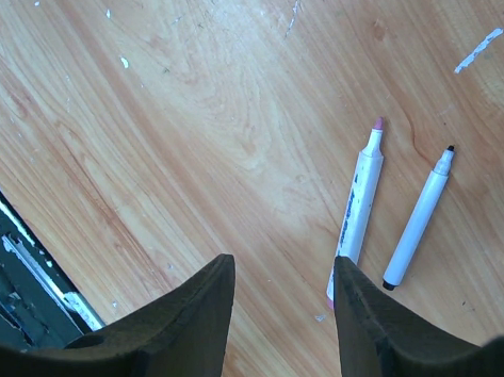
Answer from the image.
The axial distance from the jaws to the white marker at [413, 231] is 53 mm.
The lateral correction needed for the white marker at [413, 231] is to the right.
